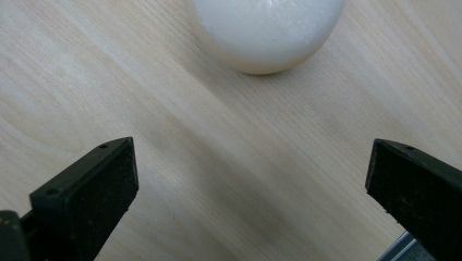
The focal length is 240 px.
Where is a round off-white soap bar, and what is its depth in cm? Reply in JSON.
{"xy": [262, 35], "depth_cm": 8.8}
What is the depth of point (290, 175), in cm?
13.6
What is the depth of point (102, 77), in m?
0.127
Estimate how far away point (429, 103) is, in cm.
13.3
